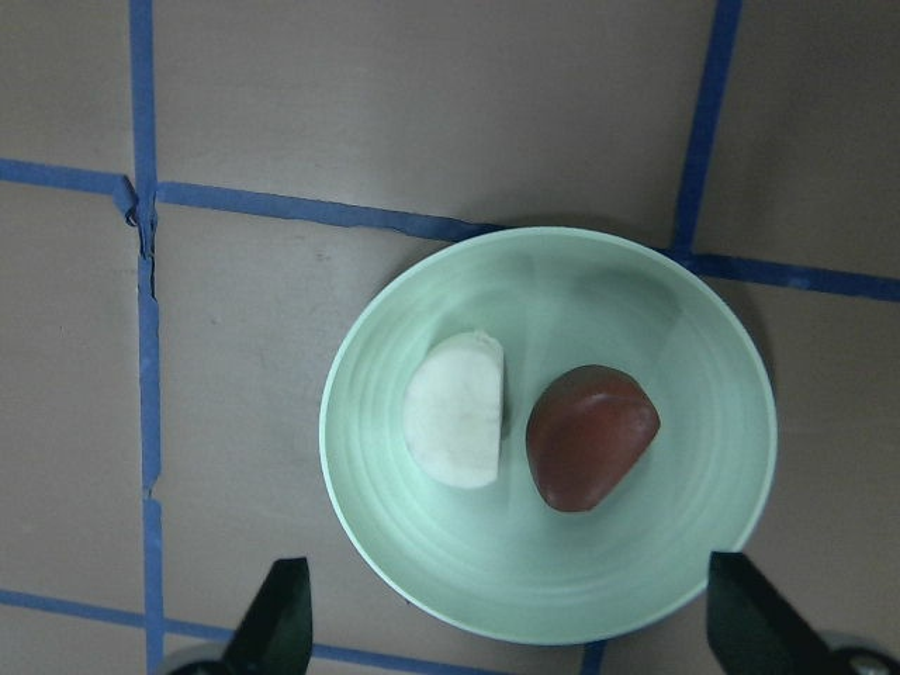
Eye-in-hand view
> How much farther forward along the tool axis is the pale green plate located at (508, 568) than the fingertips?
122mm.
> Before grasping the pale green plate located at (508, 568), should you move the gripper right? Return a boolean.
True
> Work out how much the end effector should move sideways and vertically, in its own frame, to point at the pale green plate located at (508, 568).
11mm right, 58mm down.
